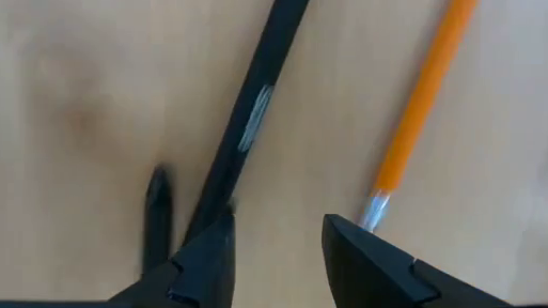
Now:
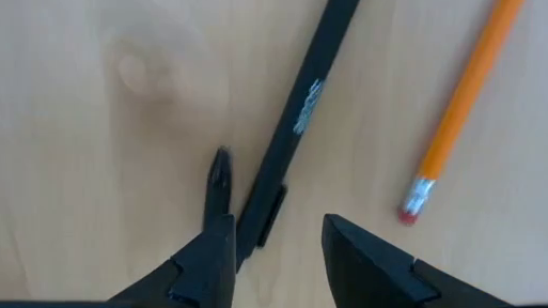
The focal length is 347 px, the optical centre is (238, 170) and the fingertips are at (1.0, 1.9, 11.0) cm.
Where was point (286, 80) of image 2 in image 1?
[230, 89]
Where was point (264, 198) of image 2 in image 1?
[213, 215]
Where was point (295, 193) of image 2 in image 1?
[245, 210]
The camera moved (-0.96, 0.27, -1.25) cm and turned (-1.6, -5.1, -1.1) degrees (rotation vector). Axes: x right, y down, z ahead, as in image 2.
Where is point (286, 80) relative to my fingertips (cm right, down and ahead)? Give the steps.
In image 1: (230, 89)
Lens distortion: small
Without the rotation = (230, 89) rotated by (1.6, 5.1, 1.1) degrees = (263, 79)
Shift in x = 263 − 286 = -23 px
Pixels from centre = 263 − 238 = 25 px
Depth = (focal length × move right − pixels from centre × move ahead) / shift = (347 × (-0.96) − 25 × (-1.25)) / (-23) = (-333.12 − (-31.25)) / (-23) = -301.87 / (-23) = 13.1 cm
Right of the camera = (x − centre x) × depth / focal length = (286 − 238) × 13.1 / 347 = 1.8 cm
Down from the camera = (y − centre y) × depth / focal length = (80 − 170) × 13.1 / 347 = -3.4 cm
Offset = (right, down, depth) − fingertips = (1.8, -3.4, 13.1) − (1.0, 1.9, 11.0) = (0.8, -5.3, 2.1) cm
Would the fingertips close on that exact spot? no
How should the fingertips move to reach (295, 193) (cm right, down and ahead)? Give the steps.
In image 1: (245, 210)
Lens distortion: small
Without the rotation = (245, 210) rotated by (1.6, 5.1, 1.1) degrees = (275, 201)
Shift in x = 275 − 295 = -20 px
Pixels from centre = 275 − 238 = 37 px
Depth = (focal length × move right − pixels from centre × move ahead) / shift = (347 × (-0.96) − 37 × (-1.25)) / (-20) = (-333.12 − (-46.25)) / (-20) = -286.87 / (-20) = 14.3 cm
Right of the camera = (x − centre x) × depth / focal length = (295 − 238) × 14.3 / 347 = 2.3 cm
Down from the camera = (y − centre y) × depth / focal length = (193 − 170) × 14.3 / 347 = 0.9 cm
Offset = (right, down, depth) − fingertips = (2.3, 0.9, 14.3) − (1.0, 1.9, 11.0) = (1.3, -1.0, 3.3) cm
Would the fingertips close on that exact spot? no
